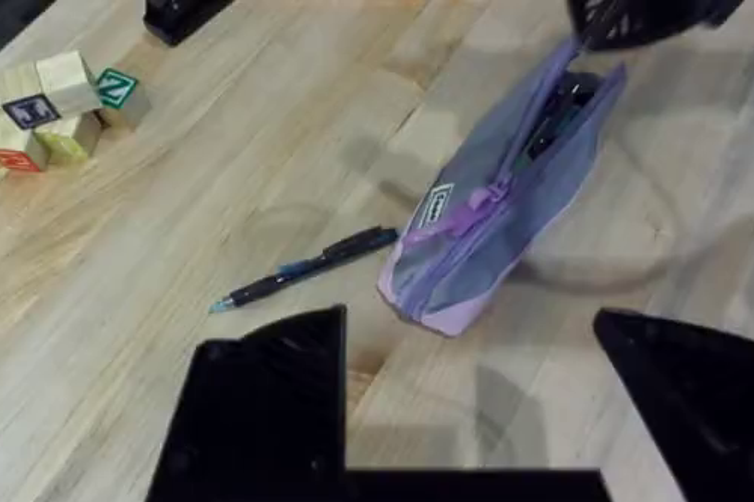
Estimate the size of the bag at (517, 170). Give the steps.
Real span ≈ 21.0 cm
Endpoints: (405, 317), (591, 74)
Span in the image = sqrt((591 - 405)^2 + (317 - 74)^2) = 306 px
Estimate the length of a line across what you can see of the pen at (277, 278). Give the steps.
Real span ≈ 14.4 cm
Endpoints: (209, 307), (394, 230)
Span in the image = sqrt((394 - 209)^2 + (307 - 230)^2) = 200 px
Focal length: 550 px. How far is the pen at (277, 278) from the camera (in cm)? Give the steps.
Distance from the camera = focal length * real span / span in the image = 550 * 14.4 / 200 = 39.6 cm
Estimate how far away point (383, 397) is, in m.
0.370
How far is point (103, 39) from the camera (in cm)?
46.3
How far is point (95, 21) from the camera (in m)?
0.469
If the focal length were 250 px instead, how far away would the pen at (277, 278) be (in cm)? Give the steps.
Distance from the camera = focal length * real span / span in the image = 250 * 14.4 / 200 = 18.0 cm
